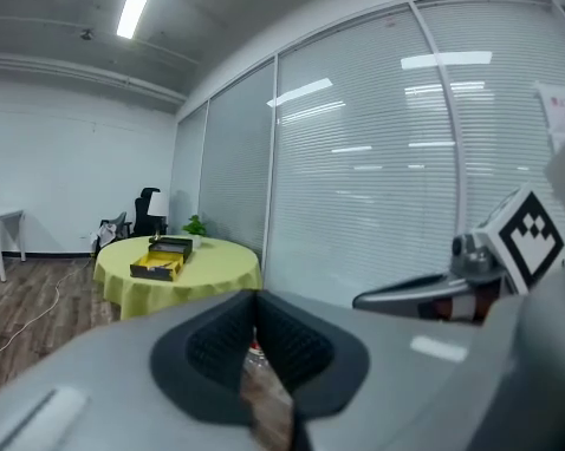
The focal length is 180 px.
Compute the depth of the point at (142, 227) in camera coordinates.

Depth: 2.257 metres.

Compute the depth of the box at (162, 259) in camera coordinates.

Depth: 0.819 metres.

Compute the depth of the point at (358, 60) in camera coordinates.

Depth: 0.809 metres.

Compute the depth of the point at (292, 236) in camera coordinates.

Depth: 1.192 metres.

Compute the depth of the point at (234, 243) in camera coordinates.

Depth: 1.432 metres.

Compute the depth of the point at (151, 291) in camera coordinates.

Depth: 0.578 metres.

